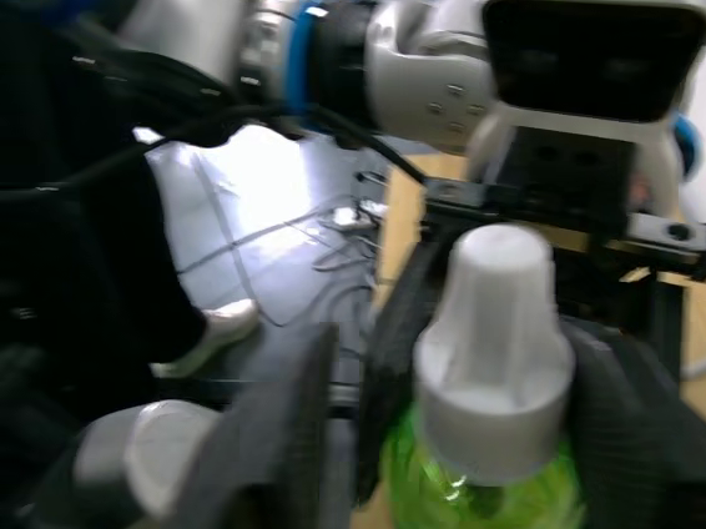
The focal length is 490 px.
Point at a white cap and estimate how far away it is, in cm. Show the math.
Position in the image: (494, 357)
Edges: (493, 225), (493, 484)
Size in the image = 484 − 225 = 259 px
True size ≈ 4.6 cm
Distance from the camera = focal length × true size ÷ size in the image = 490 × 4.6 ÷ 259 = 8.7 cm
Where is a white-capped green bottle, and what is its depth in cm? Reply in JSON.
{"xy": [480, 475], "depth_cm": 8.7}
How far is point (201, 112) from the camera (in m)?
0.222
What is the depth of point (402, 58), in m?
0.202
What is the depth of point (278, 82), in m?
0.221
